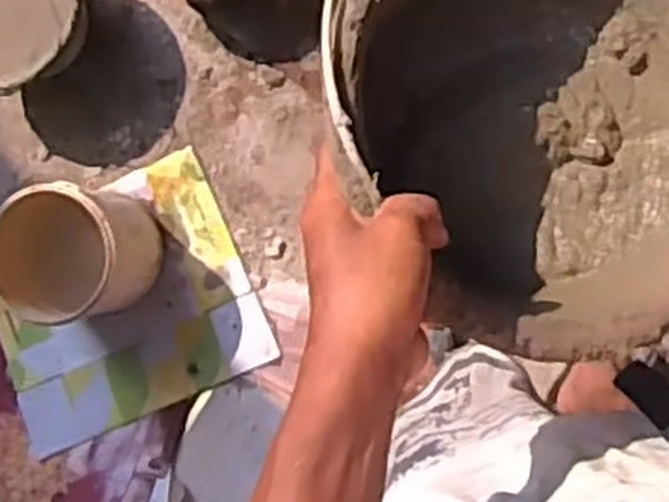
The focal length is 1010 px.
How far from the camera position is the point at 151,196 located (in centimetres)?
143.5

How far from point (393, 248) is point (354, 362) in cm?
5.3

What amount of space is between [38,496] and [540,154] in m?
1.032

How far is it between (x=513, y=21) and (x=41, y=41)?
0.879 metres

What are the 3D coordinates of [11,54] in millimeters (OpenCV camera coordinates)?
(-429, -261, 1319)

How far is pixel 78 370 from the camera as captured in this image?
1.450 meters

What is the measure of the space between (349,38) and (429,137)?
14.0 centimetres

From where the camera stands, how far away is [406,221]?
18.15 inches

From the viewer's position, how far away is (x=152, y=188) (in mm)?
1430

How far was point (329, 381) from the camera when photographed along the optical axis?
442mm

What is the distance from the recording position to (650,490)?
53.0 centimetres

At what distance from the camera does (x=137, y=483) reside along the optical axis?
1392 mm

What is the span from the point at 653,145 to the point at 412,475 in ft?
0.916

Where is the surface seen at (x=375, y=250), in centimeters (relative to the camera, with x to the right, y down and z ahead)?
(1.8, -0.1, 45.1)

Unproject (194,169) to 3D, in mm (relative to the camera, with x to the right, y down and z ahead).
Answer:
(-200, -118, 1432)

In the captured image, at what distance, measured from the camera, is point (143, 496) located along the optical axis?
138.9 centimetres

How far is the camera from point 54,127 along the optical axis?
1.469 m
